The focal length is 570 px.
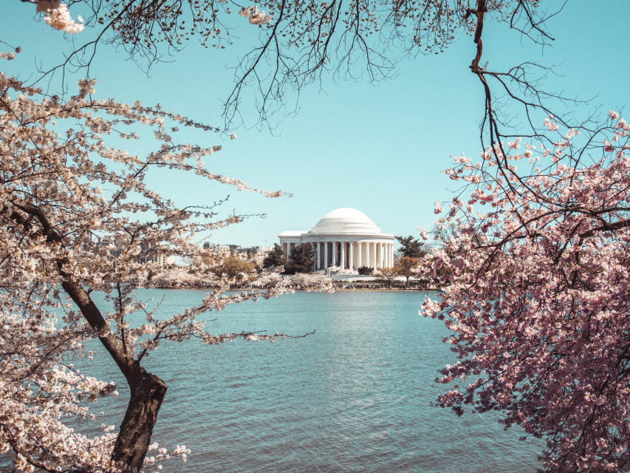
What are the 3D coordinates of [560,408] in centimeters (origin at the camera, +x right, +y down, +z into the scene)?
(282, 198, 655)

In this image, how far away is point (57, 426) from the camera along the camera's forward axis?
23.4 feet

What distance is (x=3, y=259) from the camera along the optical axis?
3.74 meters

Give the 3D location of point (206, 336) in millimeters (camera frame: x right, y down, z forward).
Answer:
(-882, 813, 4671)

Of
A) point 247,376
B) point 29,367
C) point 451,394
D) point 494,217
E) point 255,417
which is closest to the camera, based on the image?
point 29,367

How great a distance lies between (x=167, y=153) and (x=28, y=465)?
2562 mm

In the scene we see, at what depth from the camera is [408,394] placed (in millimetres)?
15219

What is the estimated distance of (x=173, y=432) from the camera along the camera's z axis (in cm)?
1181

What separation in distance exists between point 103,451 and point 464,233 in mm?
4913

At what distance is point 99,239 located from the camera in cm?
457

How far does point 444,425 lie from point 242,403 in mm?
4884

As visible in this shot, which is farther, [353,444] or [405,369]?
[405,369]

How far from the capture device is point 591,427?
5760 mm

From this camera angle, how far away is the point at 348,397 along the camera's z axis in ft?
49.3

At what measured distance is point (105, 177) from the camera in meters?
4.74

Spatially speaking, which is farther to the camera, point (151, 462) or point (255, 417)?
point (255, 417)

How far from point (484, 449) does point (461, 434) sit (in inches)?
41.1

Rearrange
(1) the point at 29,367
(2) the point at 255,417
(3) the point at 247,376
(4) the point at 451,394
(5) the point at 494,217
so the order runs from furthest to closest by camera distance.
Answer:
1. (3) the point at 247,376
2. (2) the point at 255,417
3. (4) the point at 451,394
4. (5) the point at 494,217
5. (1) the point at 29,367

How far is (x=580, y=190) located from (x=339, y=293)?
70.3 m

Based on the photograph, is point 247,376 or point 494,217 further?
point 247,376

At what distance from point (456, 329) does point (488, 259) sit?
167 inches

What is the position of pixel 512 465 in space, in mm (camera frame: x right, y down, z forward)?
(3484, 4039, 10070)

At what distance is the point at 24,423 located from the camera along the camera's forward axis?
3537mm
